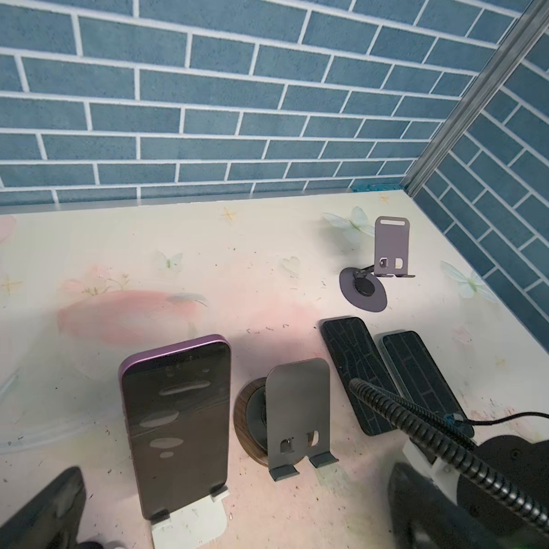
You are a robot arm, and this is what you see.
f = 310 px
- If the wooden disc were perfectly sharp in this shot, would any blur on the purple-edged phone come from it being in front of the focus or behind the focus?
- In front of the focus.
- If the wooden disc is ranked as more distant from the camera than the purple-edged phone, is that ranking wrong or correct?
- Correct.
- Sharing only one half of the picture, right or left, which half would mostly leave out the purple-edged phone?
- Right.
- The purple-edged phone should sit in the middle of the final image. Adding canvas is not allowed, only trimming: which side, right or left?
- Right.
